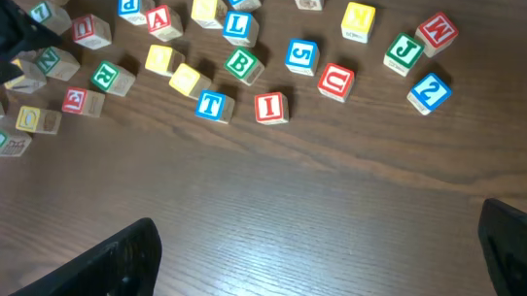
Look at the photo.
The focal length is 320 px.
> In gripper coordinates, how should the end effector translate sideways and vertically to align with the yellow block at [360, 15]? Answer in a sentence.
The gripper should go 5.4 cm right and 3.3 cm up.
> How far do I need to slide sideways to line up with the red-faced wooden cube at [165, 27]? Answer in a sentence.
It comes to 17.1 cm left.
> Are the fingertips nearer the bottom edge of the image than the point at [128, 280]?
No.
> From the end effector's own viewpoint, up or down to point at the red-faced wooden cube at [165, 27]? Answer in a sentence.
I'd say up.
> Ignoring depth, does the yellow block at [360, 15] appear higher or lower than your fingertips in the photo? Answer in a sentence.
In the photo, the yellow block at [360, 15] appears higher than the fingertips.
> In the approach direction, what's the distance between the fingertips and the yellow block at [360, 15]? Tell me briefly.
28.1 cm.
